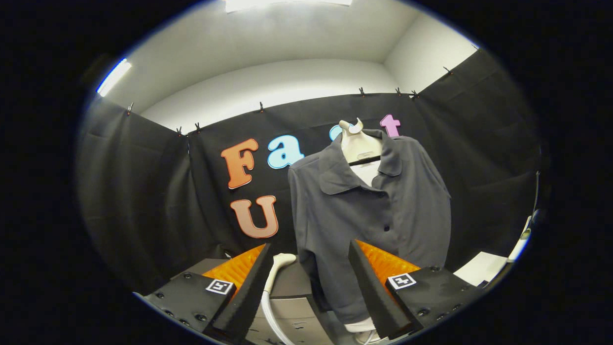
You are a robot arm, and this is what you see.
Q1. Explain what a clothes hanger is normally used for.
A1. It is used to hang up clothes so they keep their shape and stay free of creases.

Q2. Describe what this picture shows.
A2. A dark grey collared garment hangs on a light-coloured hanger in front of black cloth with colourful letters on it, with an open gripper in the foreground.

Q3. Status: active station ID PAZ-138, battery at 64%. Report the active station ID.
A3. The active station ID is PAZ-138.

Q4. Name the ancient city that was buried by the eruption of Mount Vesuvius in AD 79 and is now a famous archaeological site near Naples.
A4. Pompeii was buried by the eruption of Mount Vesuvius in AD 79.

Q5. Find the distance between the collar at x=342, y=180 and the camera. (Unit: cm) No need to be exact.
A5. 37 cm

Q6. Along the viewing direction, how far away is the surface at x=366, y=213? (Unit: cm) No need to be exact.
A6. 35 cm

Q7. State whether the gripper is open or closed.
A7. It is open.

